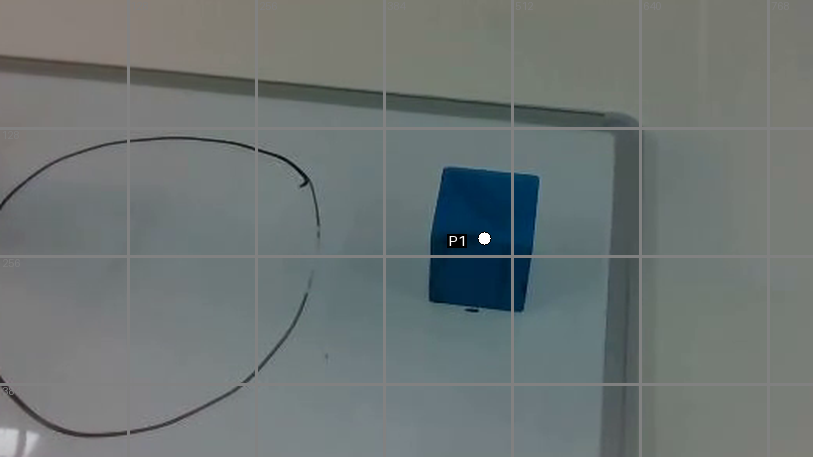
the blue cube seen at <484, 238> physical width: 4.8 cm
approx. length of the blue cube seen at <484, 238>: 7.1 cm
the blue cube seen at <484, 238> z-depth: 44.4 cm
